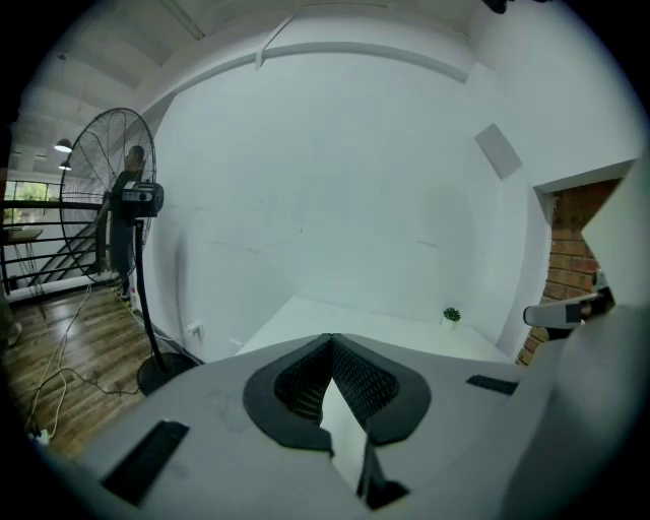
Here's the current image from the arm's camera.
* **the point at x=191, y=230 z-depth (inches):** 24.3
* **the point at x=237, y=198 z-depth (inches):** 22.5
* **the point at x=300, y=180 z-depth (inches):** 21.0
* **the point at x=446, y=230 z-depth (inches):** 19.1
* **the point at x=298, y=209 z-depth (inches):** 21.5
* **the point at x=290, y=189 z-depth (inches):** 21.3
